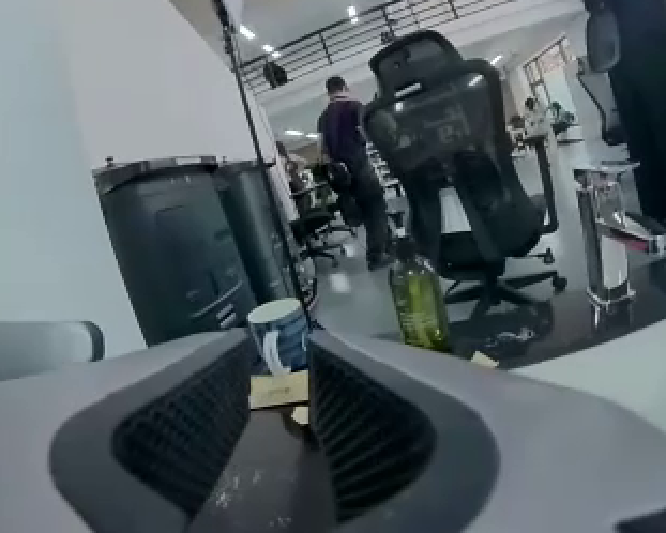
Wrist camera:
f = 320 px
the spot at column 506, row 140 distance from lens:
0.93 meters.
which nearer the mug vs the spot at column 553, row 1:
The mug.
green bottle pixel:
column 420, row 298
